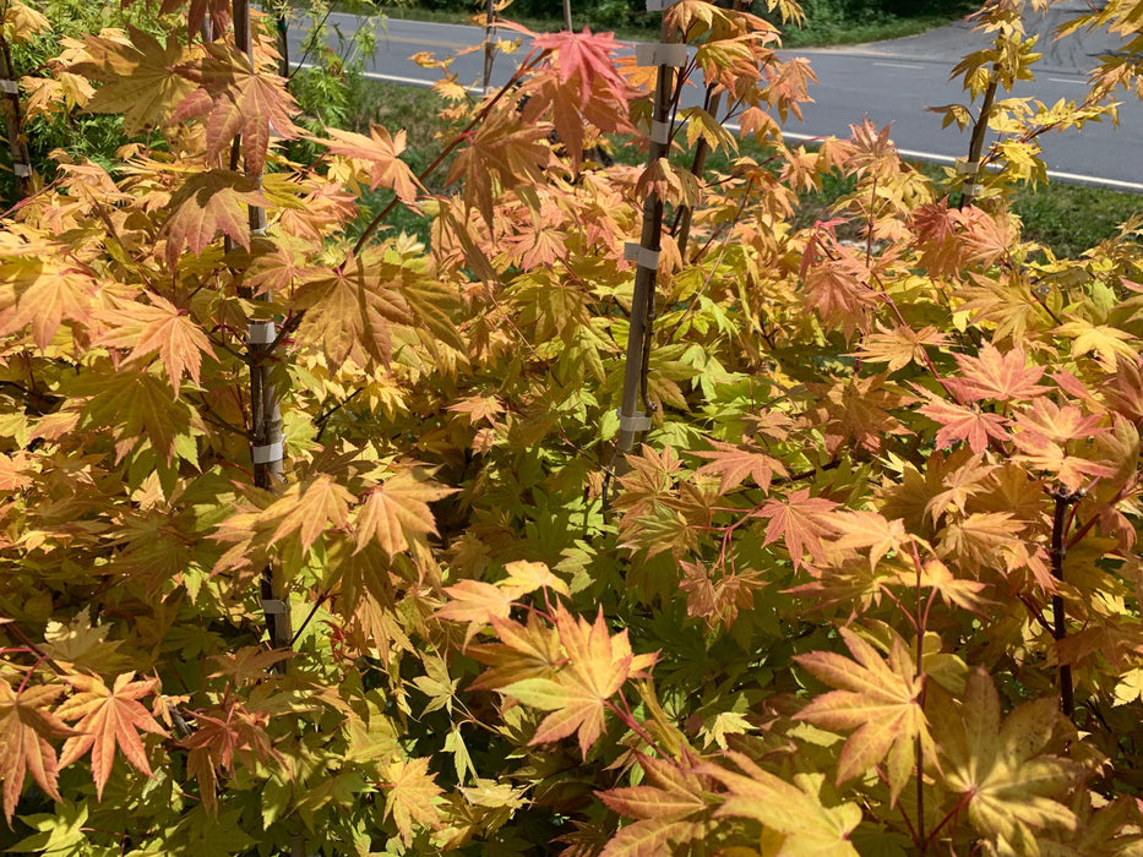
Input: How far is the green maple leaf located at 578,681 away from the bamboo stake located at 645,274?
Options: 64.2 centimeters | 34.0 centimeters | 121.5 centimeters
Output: 34.0 centimeters
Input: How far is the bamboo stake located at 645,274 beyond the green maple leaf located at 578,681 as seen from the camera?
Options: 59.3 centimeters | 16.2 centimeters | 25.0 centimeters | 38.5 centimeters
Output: 25.0 centimeters
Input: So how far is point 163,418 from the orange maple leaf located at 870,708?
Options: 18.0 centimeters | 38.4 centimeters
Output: 38.4 centimeters
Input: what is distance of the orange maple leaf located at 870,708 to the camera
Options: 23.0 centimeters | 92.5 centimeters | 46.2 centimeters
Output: 46.2 centimeters
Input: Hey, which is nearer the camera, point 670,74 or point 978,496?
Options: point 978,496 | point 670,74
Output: point 978,496
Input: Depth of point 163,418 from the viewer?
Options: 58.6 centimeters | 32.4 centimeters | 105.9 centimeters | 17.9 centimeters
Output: 58.6 centimeters
